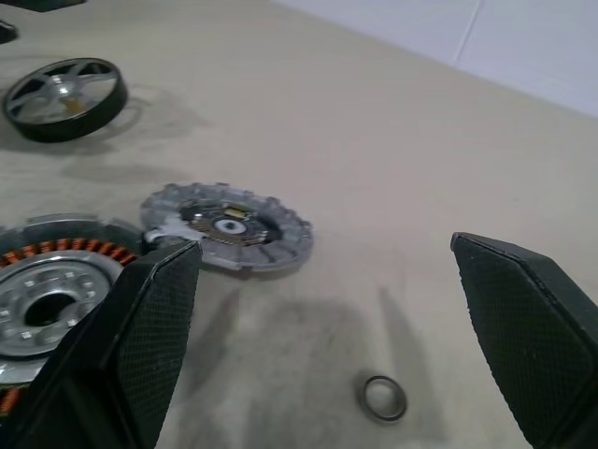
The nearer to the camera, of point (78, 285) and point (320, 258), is point (78, 285).
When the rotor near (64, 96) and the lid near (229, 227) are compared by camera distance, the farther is the rotor.
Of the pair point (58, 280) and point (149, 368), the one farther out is point (58, 280).
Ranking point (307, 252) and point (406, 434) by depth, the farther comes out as point (307, 252).
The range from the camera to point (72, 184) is 22.6 cm.
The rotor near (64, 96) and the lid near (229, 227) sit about 18.2 cm from each other.
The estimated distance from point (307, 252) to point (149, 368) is 14.3 cm.
